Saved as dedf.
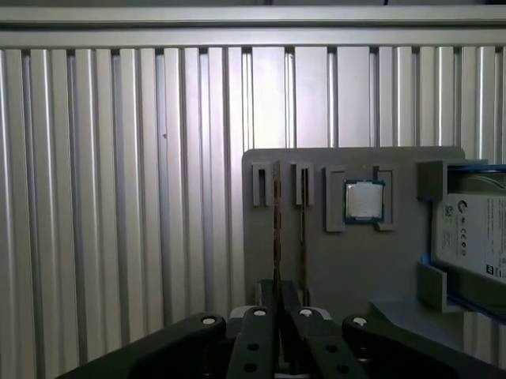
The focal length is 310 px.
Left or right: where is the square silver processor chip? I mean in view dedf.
Right.
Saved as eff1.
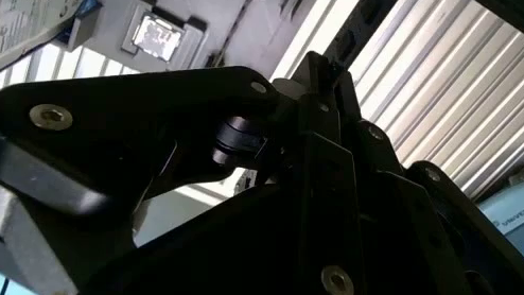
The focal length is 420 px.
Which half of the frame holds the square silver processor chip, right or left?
Left.
